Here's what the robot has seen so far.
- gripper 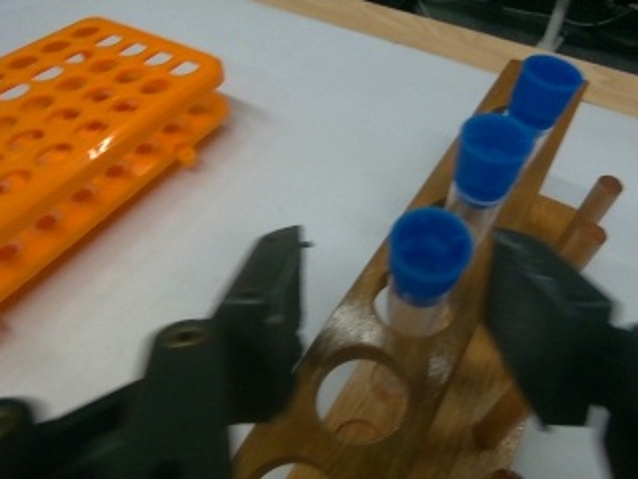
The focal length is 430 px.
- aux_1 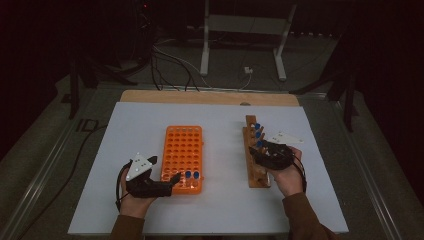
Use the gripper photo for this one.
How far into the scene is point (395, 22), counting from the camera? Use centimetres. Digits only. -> 42.8
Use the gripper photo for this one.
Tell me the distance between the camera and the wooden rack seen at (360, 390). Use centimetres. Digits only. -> 17.3
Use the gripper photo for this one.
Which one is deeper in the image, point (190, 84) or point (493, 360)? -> point (190, 84)
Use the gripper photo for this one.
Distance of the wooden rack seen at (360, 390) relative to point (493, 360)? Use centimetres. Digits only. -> 5.7
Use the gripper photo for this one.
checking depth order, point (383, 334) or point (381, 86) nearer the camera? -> point (383, 334)
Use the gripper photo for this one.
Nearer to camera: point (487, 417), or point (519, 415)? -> point (519, 415)
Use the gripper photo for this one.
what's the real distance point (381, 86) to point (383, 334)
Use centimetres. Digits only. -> 25.9
